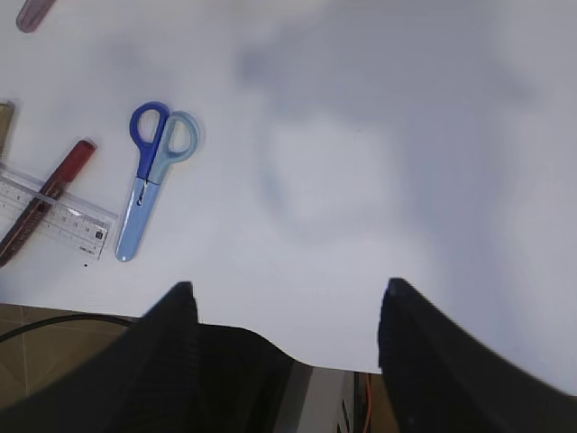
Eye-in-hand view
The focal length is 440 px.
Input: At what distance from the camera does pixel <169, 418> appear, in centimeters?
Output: approx. 9 cm
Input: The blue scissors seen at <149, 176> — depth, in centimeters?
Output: approx. 32 cm
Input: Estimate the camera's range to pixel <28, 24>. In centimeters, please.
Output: approx. 33 cm
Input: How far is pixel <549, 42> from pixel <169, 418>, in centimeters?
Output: approx. 30 cm
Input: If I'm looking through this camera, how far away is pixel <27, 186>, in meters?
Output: approx. 0.35 m
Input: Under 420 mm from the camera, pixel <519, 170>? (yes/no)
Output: yes
